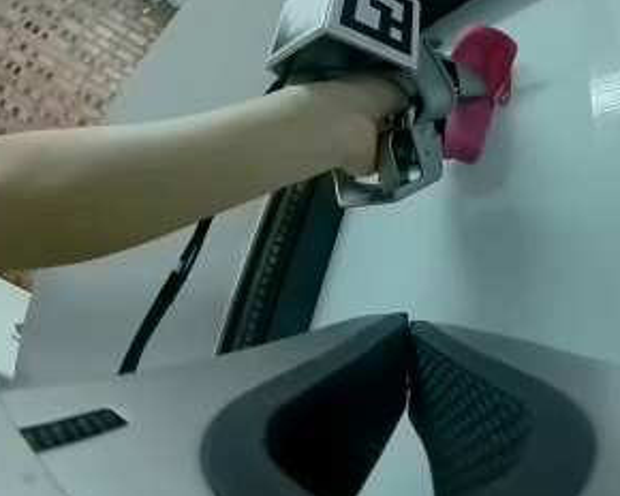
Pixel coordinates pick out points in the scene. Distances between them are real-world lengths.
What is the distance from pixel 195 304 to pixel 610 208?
0.512 metres

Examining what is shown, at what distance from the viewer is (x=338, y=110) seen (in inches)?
7.21

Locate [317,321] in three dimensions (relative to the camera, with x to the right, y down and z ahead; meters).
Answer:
(0.008, 0.101, 0.462)

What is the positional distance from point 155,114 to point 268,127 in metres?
0.377

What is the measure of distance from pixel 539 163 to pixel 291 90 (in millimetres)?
198

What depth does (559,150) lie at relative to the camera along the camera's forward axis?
18.9cm

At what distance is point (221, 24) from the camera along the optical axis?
19.01 inches

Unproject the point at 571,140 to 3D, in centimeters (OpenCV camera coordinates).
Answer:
(19.5, -7.3, 17.9)

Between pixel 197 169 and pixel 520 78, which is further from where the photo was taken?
pixel 520 78

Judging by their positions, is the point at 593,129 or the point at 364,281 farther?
the point at 364,281

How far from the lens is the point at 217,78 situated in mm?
491

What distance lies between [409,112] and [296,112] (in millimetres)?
78

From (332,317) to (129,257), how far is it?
29.2cm

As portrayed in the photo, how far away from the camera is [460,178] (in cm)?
28.6

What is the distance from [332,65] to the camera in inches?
7.11

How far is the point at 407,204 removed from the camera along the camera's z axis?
1.166 ft

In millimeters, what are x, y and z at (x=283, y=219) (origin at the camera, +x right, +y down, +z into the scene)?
(-38, -40, 470)

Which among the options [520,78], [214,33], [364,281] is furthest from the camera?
[214,33]

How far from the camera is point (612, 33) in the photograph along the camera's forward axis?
144mm

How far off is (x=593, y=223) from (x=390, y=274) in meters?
0.216

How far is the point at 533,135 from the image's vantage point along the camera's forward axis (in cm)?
21.3

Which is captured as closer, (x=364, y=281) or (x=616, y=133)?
(x=616, y=133)

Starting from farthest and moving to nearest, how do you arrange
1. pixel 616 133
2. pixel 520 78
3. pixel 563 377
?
1. pixel 520 78
2. pixel 616 133
3. pixel 563 377
